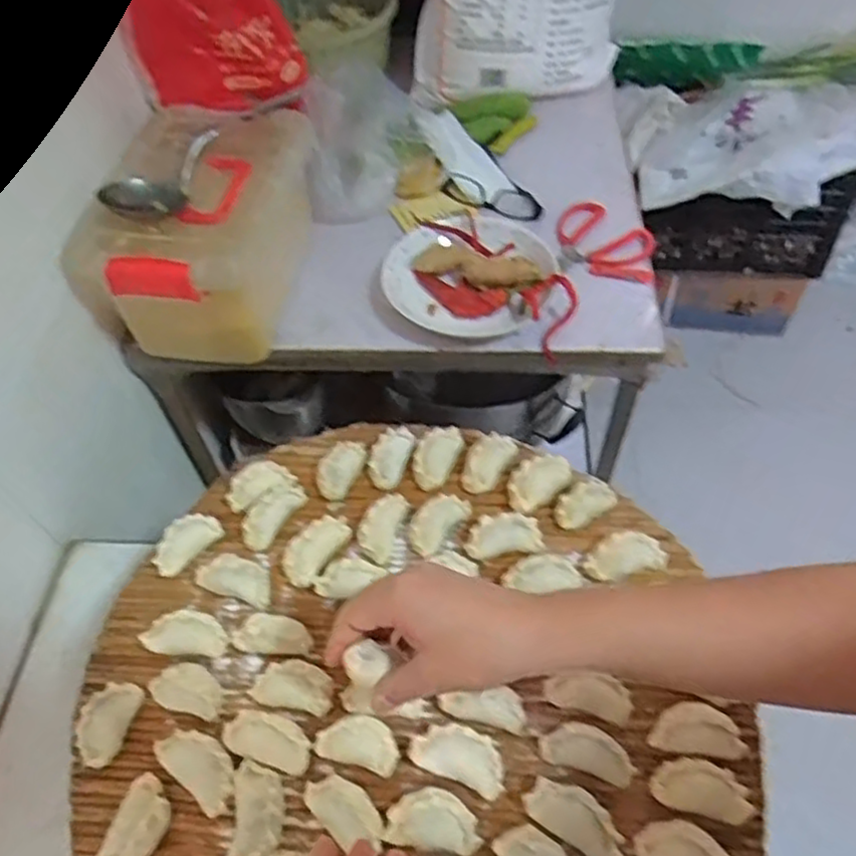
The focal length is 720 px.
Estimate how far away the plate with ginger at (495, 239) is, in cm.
82.9
